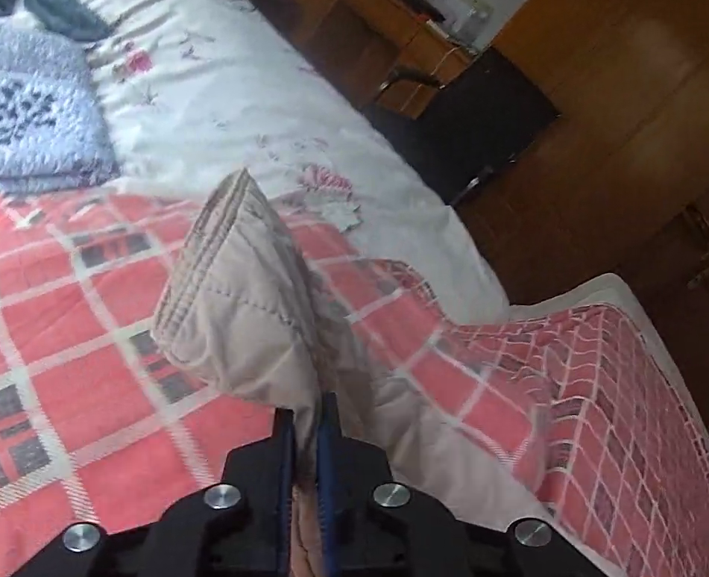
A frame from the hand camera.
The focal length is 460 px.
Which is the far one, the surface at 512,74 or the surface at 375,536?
The surface at 512,74
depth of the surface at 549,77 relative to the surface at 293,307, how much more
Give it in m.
1.73 m
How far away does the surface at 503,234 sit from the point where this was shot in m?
2.15 m
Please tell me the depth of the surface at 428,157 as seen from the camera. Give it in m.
1.75 m
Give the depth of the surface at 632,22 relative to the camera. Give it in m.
1.52 m
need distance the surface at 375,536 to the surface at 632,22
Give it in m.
2.29 m
